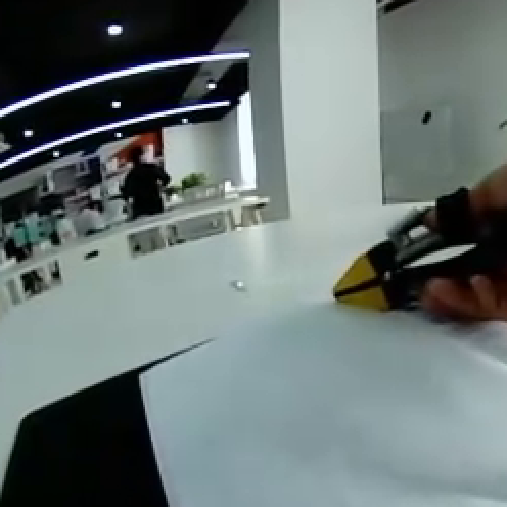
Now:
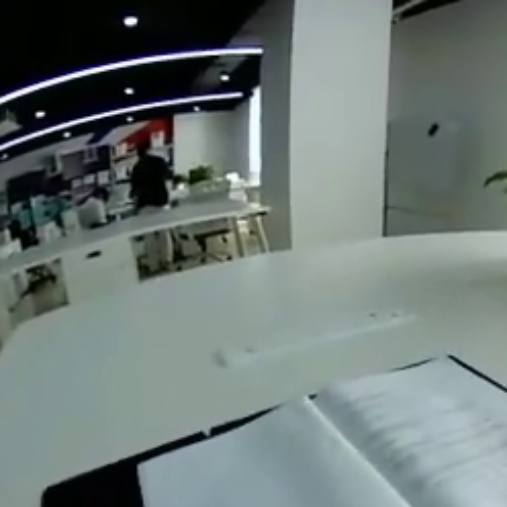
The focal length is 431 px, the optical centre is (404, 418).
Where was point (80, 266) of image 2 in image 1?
[78, 267]
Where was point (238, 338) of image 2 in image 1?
[255, 272]
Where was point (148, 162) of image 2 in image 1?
[140, 168]
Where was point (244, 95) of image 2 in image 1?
[231, 103]
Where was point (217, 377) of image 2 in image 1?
[236, 299]
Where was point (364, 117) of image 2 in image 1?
[357, 109]
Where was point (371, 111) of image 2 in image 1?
[363, 103]
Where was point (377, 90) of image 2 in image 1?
[367, 82]
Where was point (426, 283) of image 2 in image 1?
hidden
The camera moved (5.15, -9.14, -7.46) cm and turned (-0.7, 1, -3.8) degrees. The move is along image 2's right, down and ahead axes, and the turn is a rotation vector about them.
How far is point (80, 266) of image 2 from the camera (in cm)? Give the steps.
In image 1: (78, 267)
Lens distortion: too large to triangulate
Depth by eye ≈ 166.1 cm
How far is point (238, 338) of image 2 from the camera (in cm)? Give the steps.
In image 1: (255, 272)
Lens distortion: too large to triangulate
Depth by eye ≈ 57.7 cm
